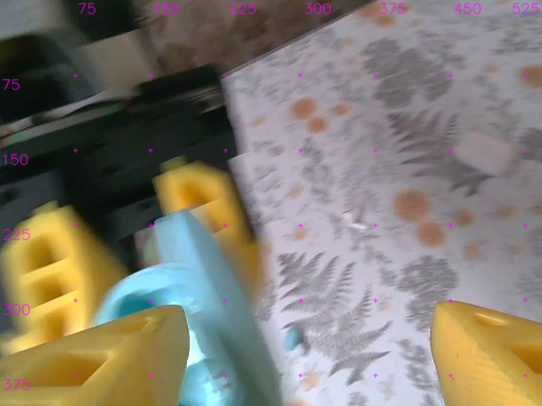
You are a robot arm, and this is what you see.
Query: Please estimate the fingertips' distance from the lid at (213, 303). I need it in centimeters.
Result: 3.3
